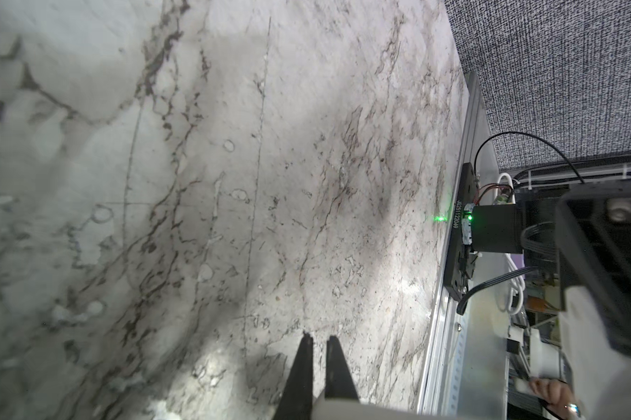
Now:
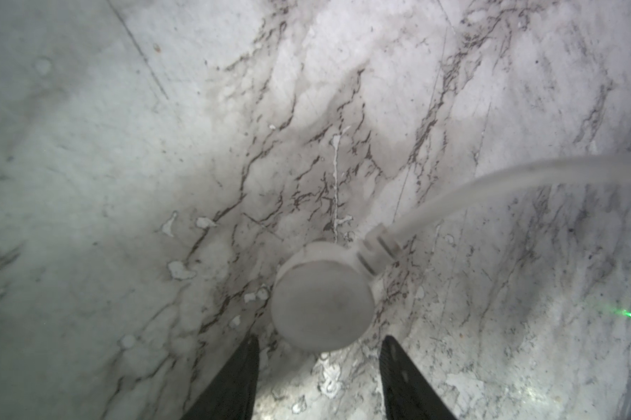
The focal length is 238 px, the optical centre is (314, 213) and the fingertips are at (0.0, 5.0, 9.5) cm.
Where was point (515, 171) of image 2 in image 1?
[316, 105]
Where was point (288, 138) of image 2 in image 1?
out of view
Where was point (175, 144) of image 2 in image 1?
out of view
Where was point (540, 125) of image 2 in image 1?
[338, 53]
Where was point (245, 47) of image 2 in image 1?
out of view
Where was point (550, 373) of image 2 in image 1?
[379, 292]
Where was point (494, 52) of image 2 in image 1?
out of view
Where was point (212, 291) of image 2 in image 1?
out of view
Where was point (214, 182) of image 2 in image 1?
out of view
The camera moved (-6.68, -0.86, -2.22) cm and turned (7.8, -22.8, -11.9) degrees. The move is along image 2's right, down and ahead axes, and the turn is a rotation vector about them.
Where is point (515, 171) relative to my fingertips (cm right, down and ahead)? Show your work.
Match in image 1: (316, 105)
Lens distortion: small
Without the rotation = (316, 105) rotated by (-7.8, 22.8, 11.9) degrees = (434, 146)
Parallax in x = 434 − 515 = -81 px
Pixels from centre = 434 − 314 = 120 px
Depth = (focal length × move right − pixels from centre × move ahead) ÷ parallax = (238 × (-6.68) − 120 × (-2.22)) ÷ (-81) = (-1589.84 − (-266.4)) ÷ (-81) = -1323.44 ÷ (-81) = 16.3 cm
Right of the camera ≈ 13.8 cm
Down from the camera ≈ -2.7 cm
Offset = (right, down, depth) − fingertips = (13.8, -2.7, 16.3) − (0.0, 5.0, 9.5) = (13.8, -7.7, 6.8) cm
Between the fingers? no
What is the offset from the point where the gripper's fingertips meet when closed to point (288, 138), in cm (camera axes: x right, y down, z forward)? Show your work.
Match in image 1: out of view, so can't triangulate
Estimated depth ≈ 10.2 cm
Right of the camera ≈ -1.1 cm
Down from the camera ≈ -3.0 cm
Offset = (right, down, depth) − fingertips = (-1.1, -3.0, 10.2) − (0.0, 5.0, 9.5) = (-1.1, -8.0, 0.7) cm
Between the fingers? no
